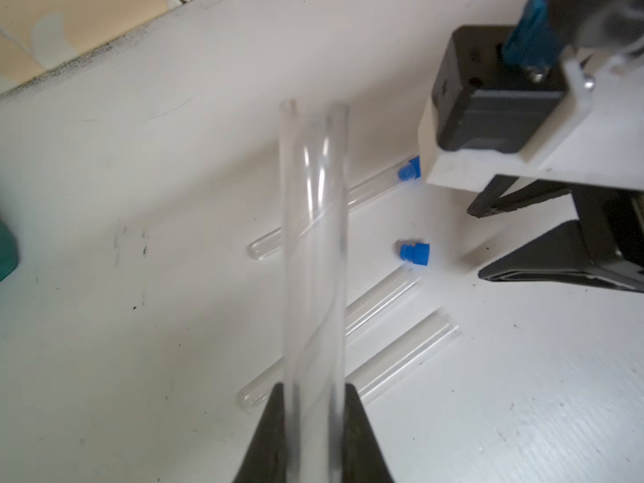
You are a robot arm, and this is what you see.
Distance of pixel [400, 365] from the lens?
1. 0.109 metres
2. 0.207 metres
2
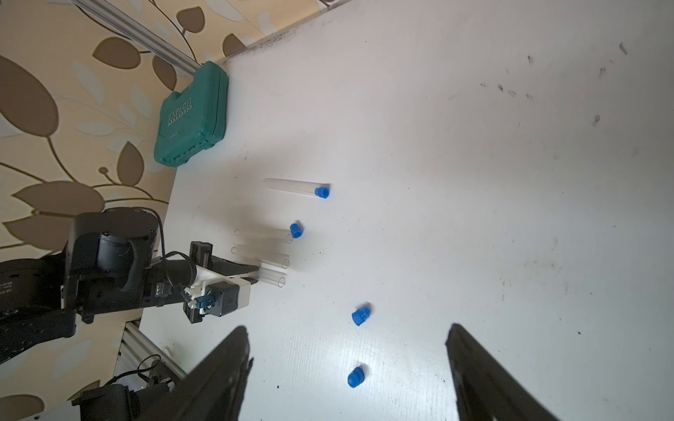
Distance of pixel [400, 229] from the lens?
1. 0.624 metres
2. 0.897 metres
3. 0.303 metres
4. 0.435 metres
3
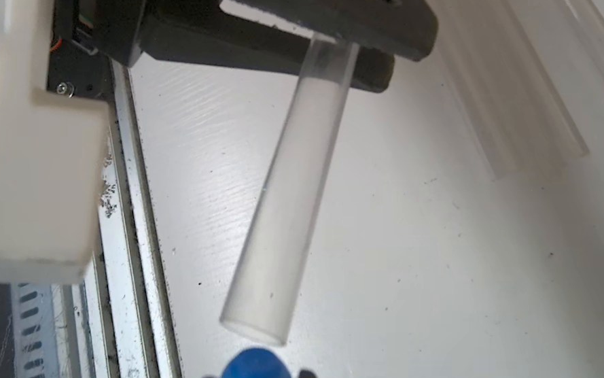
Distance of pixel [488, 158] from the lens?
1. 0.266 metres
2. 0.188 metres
1
